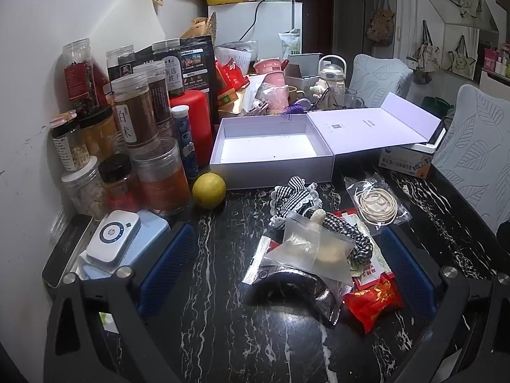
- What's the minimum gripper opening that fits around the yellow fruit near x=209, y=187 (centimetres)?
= 5.4
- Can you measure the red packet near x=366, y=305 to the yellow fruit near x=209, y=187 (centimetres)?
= 27.6
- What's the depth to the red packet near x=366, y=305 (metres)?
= 0.191
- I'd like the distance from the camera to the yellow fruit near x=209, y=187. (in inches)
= 13.3
